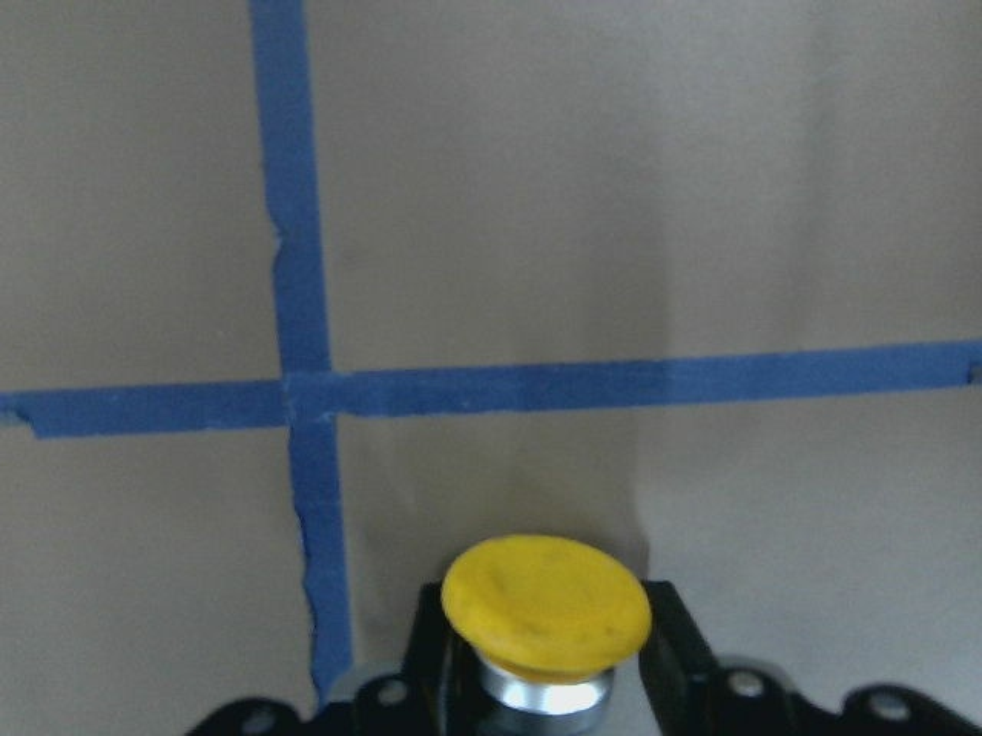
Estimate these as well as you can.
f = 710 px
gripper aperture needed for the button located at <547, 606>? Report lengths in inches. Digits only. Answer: 1.5
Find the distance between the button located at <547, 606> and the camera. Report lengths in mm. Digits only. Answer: 132
